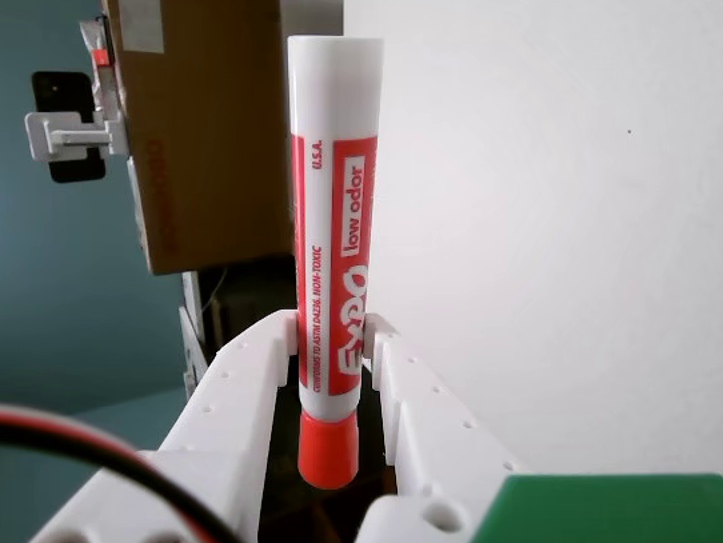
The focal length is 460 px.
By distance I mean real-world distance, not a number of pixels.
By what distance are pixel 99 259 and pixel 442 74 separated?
3.557 meters

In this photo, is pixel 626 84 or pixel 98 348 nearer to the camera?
pixel 626 84

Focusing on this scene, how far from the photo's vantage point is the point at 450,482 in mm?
77

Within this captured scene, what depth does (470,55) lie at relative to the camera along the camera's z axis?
0.328m

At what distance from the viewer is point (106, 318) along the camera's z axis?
3510 mm

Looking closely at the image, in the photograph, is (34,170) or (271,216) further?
(34,170)

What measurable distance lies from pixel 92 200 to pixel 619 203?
354.5cm

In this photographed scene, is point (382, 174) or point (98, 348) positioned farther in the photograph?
point (98, 348)

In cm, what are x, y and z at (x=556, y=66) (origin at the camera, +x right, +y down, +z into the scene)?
(11.0, -11.6, 26.7)

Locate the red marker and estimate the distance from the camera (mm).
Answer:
[335,243], 125 mm

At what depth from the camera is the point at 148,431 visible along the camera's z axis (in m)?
3.674

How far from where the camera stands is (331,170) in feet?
0.376

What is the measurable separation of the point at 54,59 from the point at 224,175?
9.324ft

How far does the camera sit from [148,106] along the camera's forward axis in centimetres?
68.3

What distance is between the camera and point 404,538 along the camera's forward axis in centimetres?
6.4

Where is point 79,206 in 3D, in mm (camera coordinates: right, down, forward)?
(-1954, -453, 3113)

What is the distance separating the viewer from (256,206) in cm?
81.2

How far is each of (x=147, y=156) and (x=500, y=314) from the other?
0.604 meters
